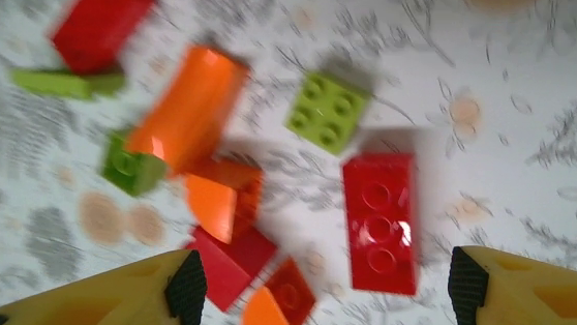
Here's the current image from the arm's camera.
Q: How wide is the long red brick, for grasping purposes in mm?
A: 32mm
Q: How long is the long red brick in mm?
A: 66mm
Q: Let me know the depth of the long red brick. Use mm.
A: 186mm
